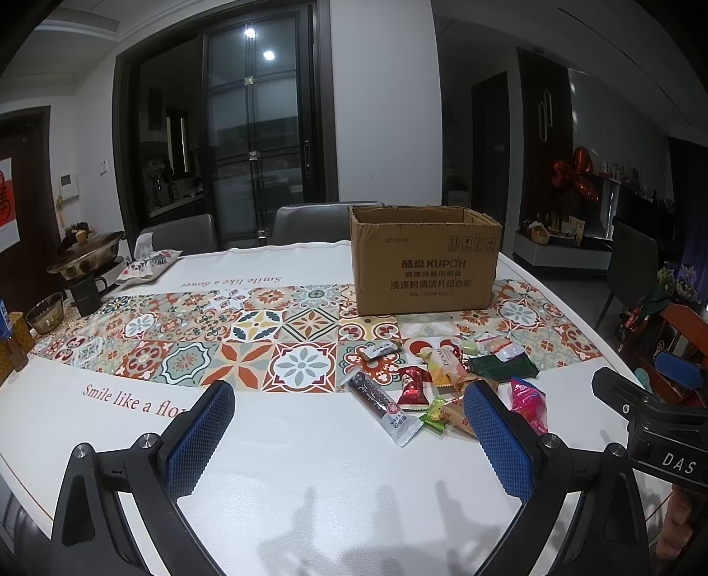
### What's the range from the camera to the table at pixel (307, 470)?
21.1 cm

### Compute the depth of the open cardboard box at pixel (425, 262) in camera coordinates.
40.1 cm

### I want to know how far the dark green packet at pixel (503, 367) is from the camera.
30.3 cm

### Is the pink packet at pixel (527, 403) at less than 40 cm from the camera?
yes

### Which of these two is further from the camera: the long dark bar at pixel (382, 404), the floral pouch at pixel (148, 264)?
the floral pouch

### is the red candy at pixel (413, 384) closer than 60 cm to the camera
yes

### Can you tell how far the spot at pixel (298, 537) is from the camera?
15.0 cm

